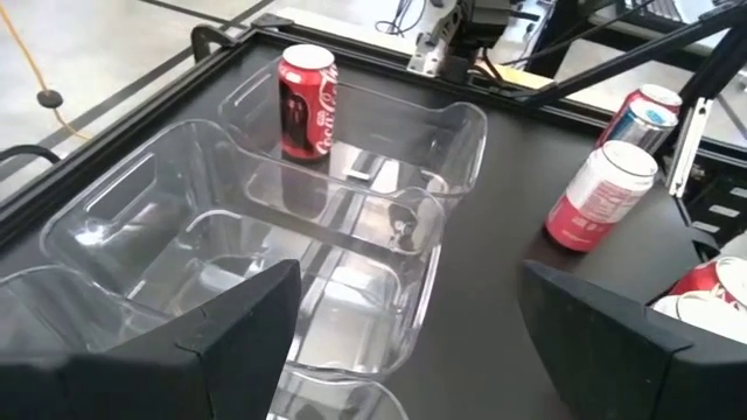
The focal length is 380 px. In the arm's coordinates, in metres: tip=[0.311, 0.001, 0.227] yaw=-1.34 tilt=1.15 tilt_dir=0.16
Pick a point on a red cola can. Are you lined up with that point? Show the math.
Red cola can: pixel (307, 69)
Where the gripper would land if lowered vertically: below the image
Offset right in the image ≈ -0.071 m
Offset up in the image ≈ 0.329 m
Image right, in the arm's axes = (cos(yaw), sin(yaw)) = (cos(-1.34), sin(-1.34)) = (0.229, -0.973)
Image up, in the arm's axes = (-sin(yaw), cos(yaw)) = (0.973, 0.229)
Move = offset right × image right + offset up × image up = -0.071 × (0.229, -0.973) + 0.329 × (0.973, 0.229) = (0.304, 0.144) m
New position = tip + move = (0.311, 0.001) + (0.304, 0.144) = (0.615, 0.145) m
Distance to move = √(0.304² + 0.144²) = 0.336 m
Lined up (within 0.02 m)? 0.336 ≥ 0.02, so no
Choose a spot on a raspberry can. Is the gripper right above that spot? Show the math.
Raspberry can: pixel (613, 180)
Where the gripper would land if lowered vertically: below the image
Offset right in the image ≈ 0.245 m
Offset up in the image ≈ 0.225 m
Image right, in the arm's axes = (cos(yaw), sin(yaw)) = (cos(-1.34), sin(-1.34)) = (0.229, -0.973)
Image up, in the arm's axes = (-sin(yaw), cos(yaw)) = (0.973, 0.229)
Move = offset right × image right + offset up × image up = 0.245 × (0.229, -0.973) + 0.225 × (0.973, 0.229) = (0.275, -0.187) m
New position = tip + move = (0.311, 0.001) + (0.275, -0.187) = (0.586, -0.186) m
Distance to move = √(0.275² + (-0.187)²) = 0.333 m
Lined up (within 0.02 m)? 0.333 ≥ 0.02, so no
